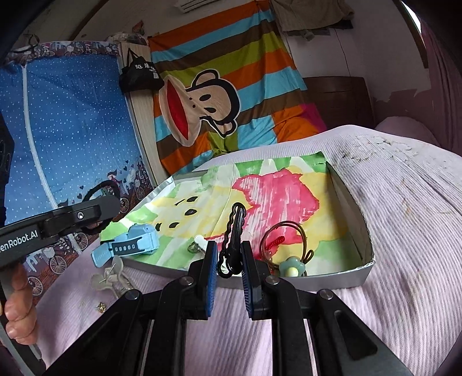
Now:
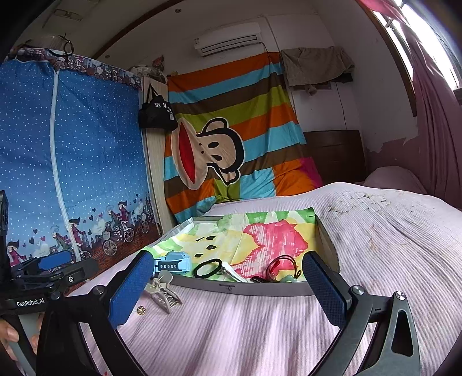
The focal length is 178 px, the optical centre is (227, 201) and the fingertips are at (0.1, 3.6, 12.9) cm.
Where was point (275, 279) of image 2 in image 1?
[271, 261]
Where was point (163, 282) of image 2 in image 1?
[114, 273]
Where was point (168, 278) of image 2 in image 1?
[118, 267]
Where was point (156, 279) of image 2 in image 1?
[108, 269]
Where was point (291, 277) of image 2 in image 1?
[297, 261]
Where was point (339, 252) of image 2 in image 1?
[365, 216]
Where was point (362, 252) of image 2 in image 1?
[397, 218]
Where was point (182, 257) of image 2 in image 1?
[144, 232]
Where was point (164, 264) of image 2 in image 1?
[119, 246]
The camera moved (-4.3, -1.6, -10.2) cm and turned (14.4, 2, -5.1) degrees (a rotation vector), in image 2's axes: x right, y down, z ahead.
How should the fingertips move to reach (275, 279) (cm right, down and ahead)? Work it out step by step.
In image 1: (271, 261)
Lens distortion: too large to triangulate
Estimated depth ≈ 25.3 cm
Right of the camera ≈ 7.4 cm
Down from the camera ≈ 12.2 cm
From the fingertips = (right, down, depth) − fingertips = (7.4, 12.2, 25.3) − (0.1, 3.6, 12.9) = (7.3, 8.6, 12.4) cm
If I closed now, would that point be between the fingertips? no
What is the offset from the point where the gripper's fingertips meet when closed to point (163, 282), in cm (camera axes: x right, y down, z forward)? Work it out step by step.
In image 1: (114, 273)
Lens distortion: too large to triangulate
Estimated depth ≈ 23.2 cm
Right of the camera ≈ -9.5 cm
Down from the camera ≈ 11.9 cm
From the fingertips = (right, down, depth) − fingertips = (-9.5, 11.9, 23.2) − (0.1, 3.6, 12.9) = (-9.6, 8.3, 10.3) cm
If I closed now, would that point be between the fingertips? no
